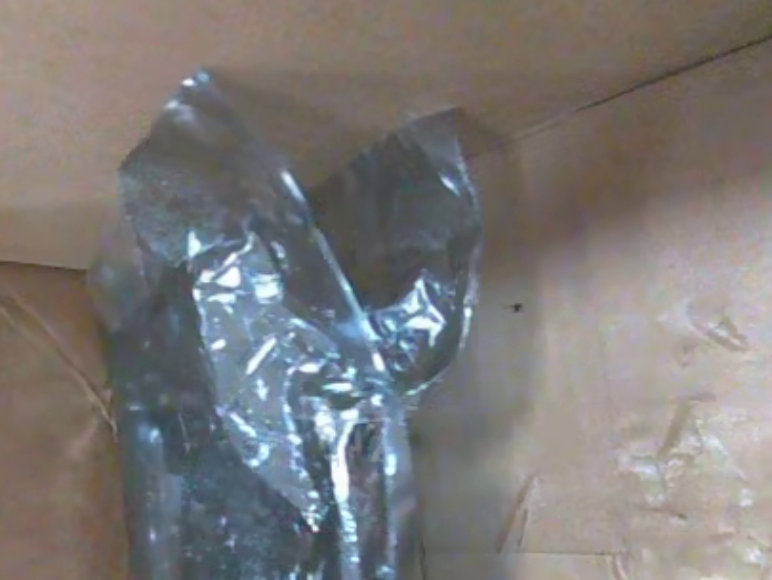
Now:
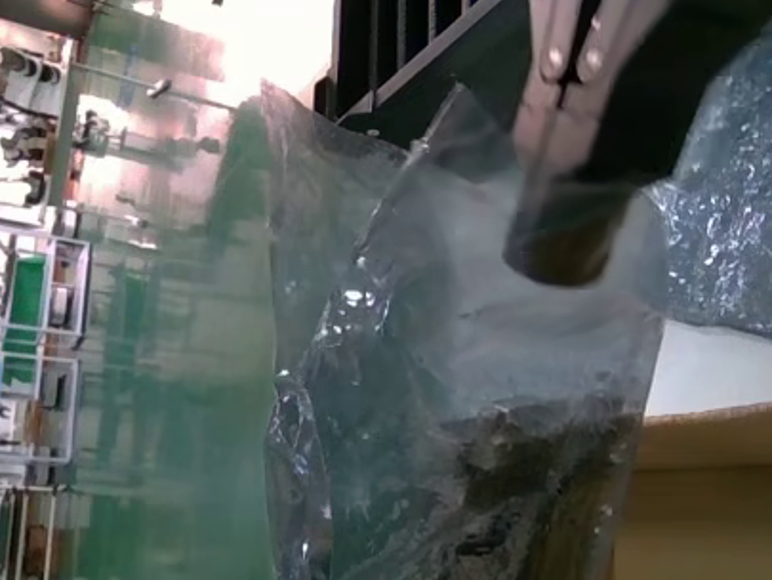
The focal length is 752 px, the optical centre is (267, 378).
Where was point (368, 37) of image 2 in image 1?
out of view
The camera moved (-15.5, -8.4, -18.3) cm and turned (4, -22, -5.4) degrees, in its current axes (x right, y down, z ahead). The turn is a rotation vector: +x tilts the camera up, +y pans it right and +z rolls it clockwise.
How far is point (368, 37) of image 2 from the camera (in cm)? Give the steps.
Match in image 1: out of view, so can't triangulate
Depth ≈ 62.3 cm
